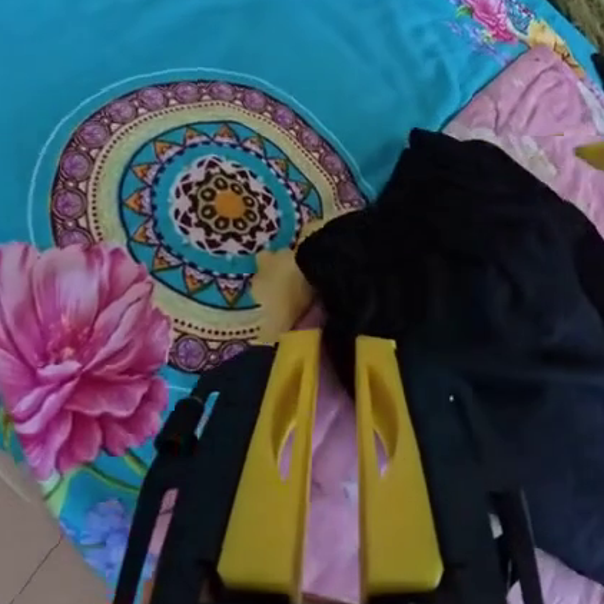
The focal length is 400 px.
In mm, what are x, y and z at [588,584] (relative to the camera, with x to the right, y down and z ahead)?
(319, 316, 309)

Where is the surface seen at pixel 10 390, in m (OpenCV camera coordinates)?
(-0.151, 0.042, 0.176)

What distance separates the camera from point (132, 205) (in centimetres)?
23.5

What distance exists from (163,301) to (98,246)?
0.051 m

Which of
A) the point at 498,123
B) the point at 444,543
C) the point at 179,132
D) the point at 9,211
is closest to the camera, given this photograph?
the point at 444,543

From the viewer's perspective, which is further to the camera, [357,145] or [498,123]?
[498,123]

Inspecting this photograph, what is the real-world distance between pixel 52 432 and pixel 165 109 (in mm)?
217

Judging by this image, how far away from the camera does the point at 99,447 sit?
0.205 meters

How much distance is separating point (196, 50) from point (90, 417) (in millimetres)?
271

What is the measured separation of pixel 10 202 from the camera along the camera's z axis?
201 millimetres

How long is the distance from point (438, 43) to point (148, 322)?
475 millimetres

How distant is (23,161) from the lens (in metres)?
0.210

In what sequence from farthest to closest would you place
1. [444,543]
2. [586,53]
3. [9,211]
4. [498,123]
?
[586,53] > [498,123] > [9,211] > [444,543]

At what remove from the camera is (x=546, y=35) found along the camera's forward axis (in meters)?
0.609

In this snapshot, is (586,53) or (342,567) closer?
(342,567)

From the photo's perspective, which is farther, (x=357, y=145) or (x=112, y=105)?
(x=357, y=145)

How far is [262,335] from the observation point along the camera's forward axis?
0.813 feet

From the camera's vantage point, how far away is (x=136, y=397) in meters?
0.215

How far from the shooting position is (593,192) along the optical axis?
0.489 m

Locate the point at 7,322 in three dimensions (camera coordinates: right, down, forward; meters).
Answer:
(-0.151, 0.008, 0.178)

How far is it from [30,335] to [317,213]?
19.9 cm

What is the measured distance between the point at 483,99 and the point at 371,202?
0.277 metres

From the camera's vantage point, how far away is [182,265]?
0.790 feet
